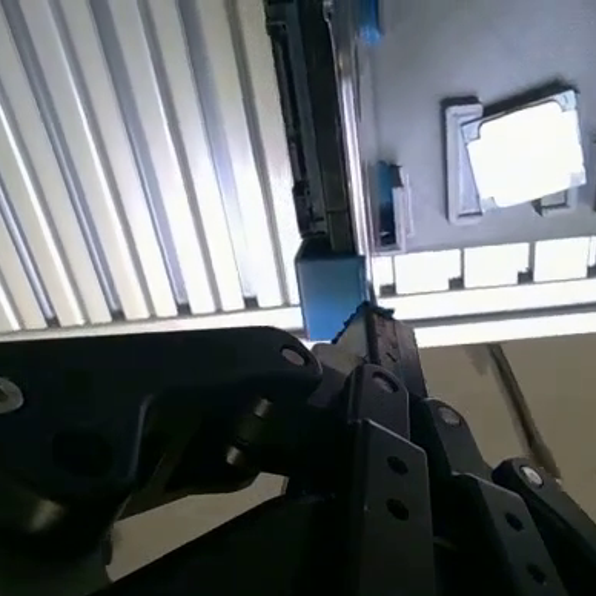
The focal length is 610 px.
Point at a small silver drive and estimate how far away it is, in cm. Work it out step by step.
Pixel: (529, 154)
Endpoints: (470, 167), (581, 137)
Span in the image = √((581 − 470)² + (167 − 137)²) = 115 px
True span ≈ 5.4 cm
Depth = focal length × true span / span in the image = 610 × 5.4 / 115 = 28.6 cm
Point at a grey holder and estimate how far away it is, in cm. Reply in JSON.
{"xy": [483, 62], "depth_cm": 28.2}
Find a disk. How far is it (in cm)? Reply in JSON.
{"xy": [311, 154], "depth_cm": 16.2}
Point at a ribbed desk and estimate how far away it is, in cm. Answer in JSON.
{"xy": [68, 169], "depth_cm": 32.6}
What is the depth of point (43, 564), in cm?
6.9
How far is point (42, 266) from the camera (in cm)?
35.4
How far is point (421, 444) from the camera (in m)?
0.12
